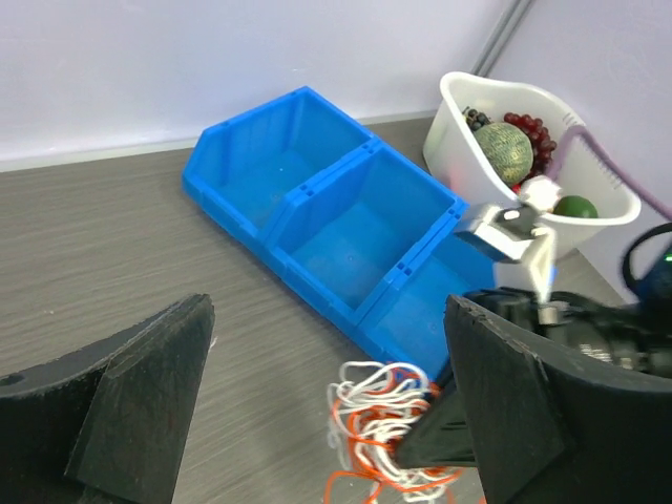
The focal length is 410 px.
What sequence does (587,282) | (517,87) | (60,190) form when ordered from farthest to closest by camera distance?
1. (517,87)
2. (587,282)
3. (60,190)

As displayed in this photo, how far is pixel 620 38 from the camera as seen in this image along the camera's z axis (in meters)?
0.676

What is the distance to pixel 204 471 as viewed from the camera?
39.7 cm

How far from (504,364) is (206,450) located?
0.392 meters

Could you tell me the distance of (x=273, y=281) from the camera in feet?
1.783

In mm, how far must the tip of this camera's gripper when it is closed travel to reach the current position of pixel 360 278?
434

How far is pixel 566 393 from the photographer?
7.3cm

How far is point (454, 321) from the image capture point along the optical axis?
0.451ft

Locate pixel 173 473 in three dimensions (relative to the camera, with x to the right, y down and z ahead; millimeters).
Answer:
(-45, 61, 113)

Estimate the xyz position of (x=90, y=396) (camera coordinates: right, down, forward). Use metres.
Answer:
(-0.045, 0.026, 0.074)

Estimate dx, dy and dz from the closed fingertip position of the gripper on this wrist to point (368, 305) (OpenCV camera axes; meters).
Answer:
(0.038, 0.039, 0.317)

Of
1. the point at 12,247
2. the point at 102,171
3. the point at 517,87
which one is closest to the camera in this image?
the point at 12,247

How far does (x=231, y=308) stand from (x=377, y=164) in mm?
295

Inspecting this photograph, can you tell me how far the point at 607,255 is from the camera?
29.38 inches

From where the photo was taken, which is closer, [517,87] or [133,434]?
[133,434]

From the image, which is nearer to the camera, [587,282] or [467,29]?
[587,282]

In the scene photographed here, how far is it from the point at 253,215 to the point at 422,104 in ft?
1.709

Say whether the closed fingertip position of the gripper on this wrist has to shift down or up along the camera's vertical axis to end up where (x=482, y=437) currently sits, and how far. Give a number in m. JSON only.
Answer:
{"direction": "down", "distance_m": 0.032}

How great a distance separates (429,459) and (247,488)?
0.766 ft

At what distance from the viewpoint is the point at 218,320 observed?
492mm

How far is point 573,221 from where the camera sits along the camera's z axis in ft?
1.865

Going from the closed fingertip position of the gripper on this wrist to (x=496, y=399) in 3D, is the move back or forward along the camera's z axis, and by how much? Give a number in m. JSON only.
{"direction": "back", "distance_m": 0.046}

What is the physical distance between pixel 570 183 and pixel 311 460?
654 mm

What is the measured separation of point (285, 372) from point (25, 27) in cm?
48.3

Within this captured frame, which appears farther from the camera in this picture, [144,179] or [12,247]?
[144,179]

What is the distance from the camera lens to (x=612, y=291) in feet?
2.366

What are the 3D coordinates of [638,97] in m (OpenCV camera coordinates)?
(0.499, -0.260, 0.674)
